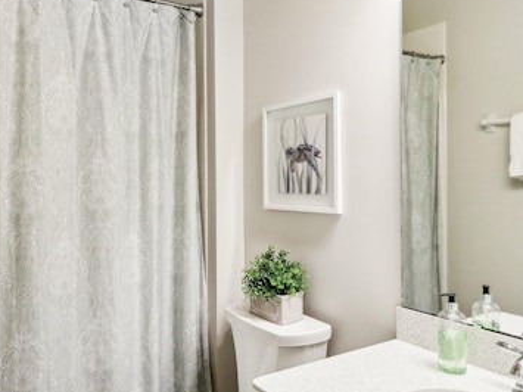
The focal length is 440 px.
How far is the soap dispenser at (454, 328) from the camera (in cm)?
100.6
